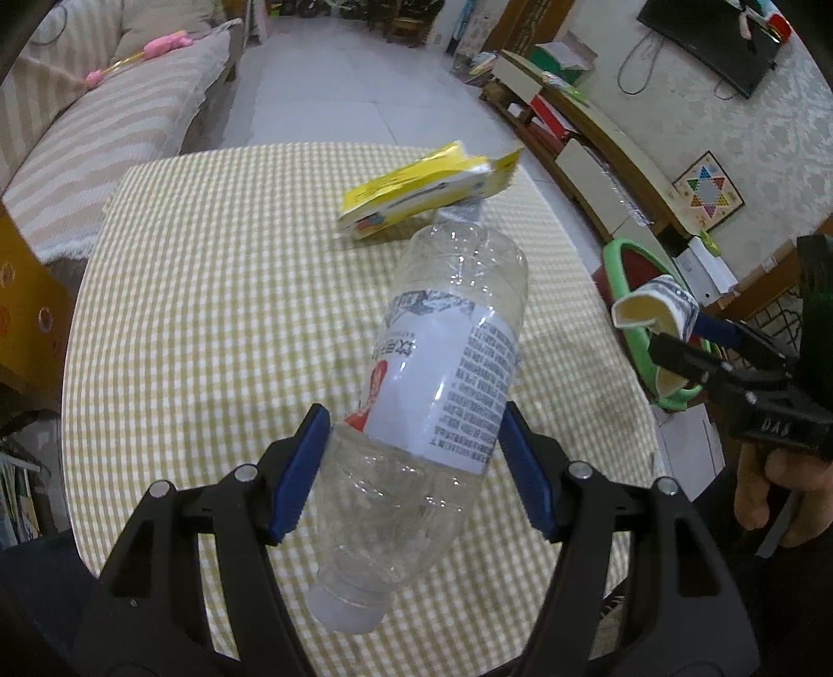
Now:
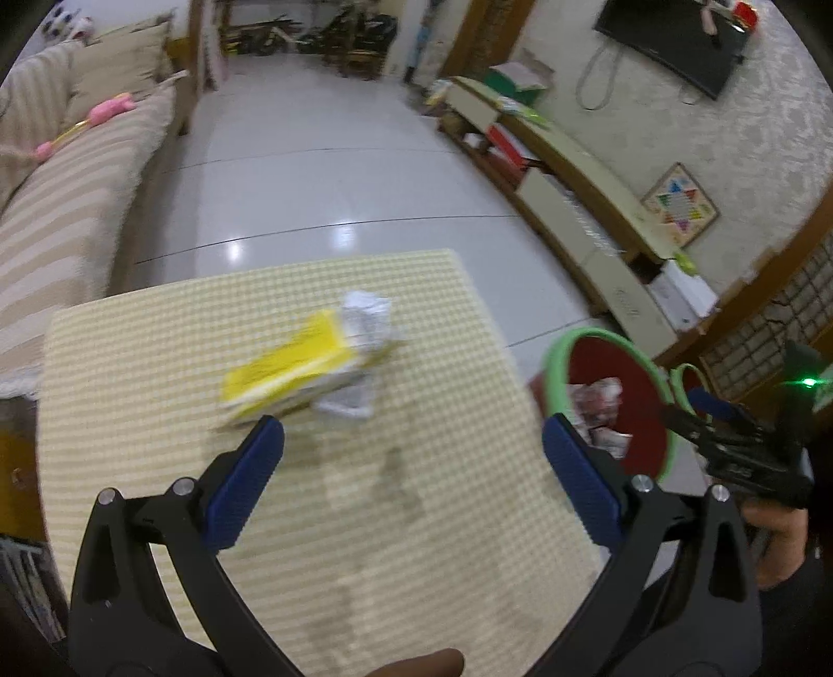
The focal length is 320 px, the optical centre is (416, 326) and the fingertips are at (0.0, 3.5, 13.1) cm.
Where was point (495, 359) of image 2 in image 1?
[565, 243]
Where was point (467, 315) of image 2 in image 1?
[540, 209]
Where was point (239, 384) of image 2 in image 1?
[363, 194]
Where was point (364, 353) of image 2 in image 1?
[491, 161]
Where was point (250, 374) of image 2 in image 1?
[376, 185]
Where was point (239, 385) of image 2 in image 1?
[363, 195]
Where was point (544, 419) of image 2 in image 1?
[605, 299]
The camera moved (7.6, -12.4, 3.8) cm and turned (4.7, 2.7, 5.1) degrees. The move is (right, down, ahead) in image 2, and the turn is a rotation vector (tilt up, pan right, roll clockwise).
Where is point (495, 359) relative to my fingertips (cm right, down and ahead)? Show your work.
In image 1: (565, 243)
Lens distortion: too large to triangulate
Estimated depth ≈ 34.0 cm
Right of the camera ≈ 8.7 cm
Down from the camera ≈ 3.6 cm
From the fingertips = (right, down, depth) - fingertips = (8.7, 3.6, 34.0) - (0.0, 3.5, 13.1) = (8.7, 0.1, 20.9) cm
Would the fingertips close on that exact spot? no
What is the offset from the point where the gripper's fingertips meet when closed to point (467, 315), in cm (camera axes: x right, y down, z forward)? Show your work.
In image 1: (540, 209)
Lens distortion: too large to triangulate
Estimated depth ≈ 36.3 cm
Right of the camera = (x - centre x) × depth / focal length = (467 - 416) × 36.3 / 320 = 5.8 cm
Down from the camera = (y - centre y) × depth / focal length = (315 - 326) × 36.3 / 320 = -1.2 cm
From the fingertips = (right, down, depth) - fingertips = (5.8, -1.2, 36.3) - (0.0, 3.5, 13.1) = (5.8, -4.7, 23.2) cm
Would the fingertips close on that exact spot? no
